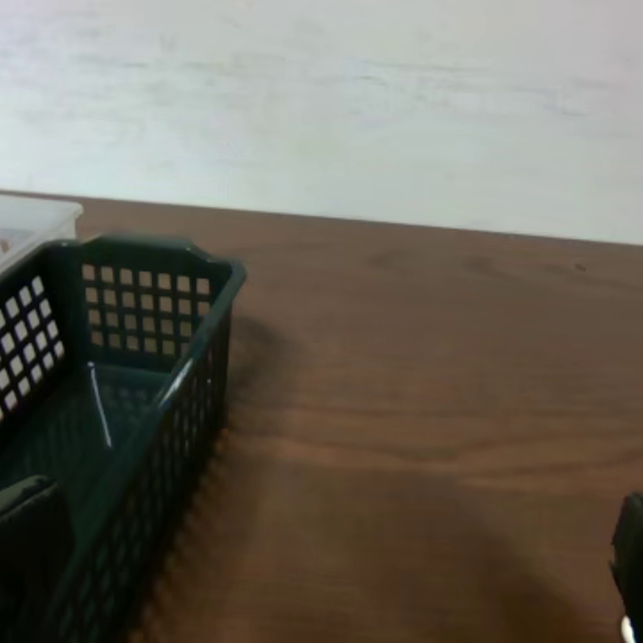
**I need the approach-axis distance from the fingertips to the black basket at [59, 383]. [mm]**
243 mm

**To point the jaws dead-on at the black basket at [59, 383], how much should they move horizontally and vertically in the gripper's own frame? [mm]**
left by 178 mm, down by 118 mm

